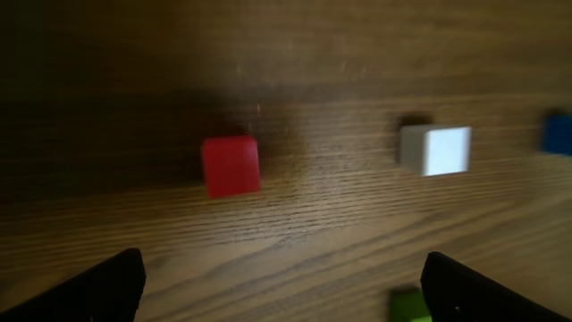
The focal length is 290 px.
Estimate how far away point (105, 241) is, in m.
0.162
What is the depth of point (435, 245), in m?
0.206
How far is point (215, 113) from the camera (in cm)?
16.1
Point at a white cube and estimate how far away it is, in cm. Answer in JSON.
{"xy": [435, 149], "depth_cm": 16.1}
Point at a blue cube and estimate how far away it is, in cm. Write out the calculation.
Pixel: (559, 133)
Opposite edges: (557, 114), (557, 153)
Apparent size = 153 − 114 = 39 px
Actual size ≈ 2.7 cm
Depth = focal length × actual size / apparent size = 290 × 2.7 / 39 = 20.1 cm
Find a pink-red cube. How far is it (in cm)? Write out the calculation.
Pixel: (231, 166)
Opposite edges: (203, 168), (258, 162)
Apparent size = √((258 − 203)² + (168 − 162)²) = 55 px
Actual size ≈ 2.6 cm
Depth = focal length × actual size / apparent size = 290 × 2.6 / 55 = 13.7 cm
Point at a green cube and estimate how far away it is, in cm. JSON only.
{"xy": [409, 306], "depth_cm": 19.9}
